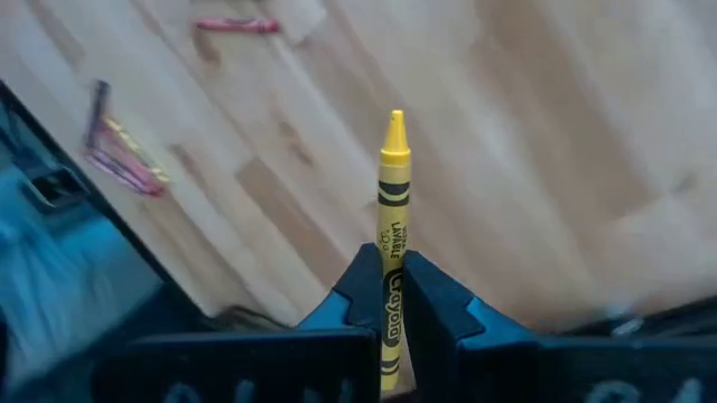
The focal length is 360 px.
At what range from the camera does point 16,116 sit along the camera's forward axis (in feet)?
1.420

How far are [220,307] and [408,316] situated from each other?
0.424 metres

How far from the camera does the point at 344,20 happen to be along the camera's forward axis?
0.918 ft

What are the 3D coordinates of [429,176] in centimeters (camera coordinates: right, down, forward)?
(5.4, -2.2, 30.6)

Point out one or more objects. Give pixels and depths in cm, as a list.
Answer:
- smooth yellow crayon (391, 178): 9.1 cm

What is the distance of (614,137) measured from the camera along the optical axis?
253mm

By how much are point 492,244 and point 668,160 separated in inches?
5.32

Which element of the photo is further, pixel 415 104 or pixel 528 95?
pixel 415 104

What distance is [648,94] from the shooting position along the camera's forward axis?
23.8 centimetres

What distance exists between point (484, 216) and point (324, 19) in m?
0.205

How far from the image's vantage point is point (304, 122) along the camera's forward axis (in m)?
0.323

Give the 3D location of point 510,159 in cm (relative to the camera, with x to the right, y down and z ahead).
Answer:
(11.3, -3.3, 28.1)

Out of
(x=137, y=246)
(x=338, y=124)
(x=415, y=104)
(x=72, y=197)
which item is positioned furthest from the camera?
(x=137, y=246)

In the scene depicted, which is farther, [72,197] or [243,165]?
[72,197]

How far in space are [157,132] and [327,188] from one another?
0.196 meters

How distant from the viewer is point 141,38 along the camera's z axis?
0.342 metres

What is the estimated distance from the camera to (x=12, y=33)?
388 millimetres

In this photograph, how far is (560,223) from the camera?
287 millimetres
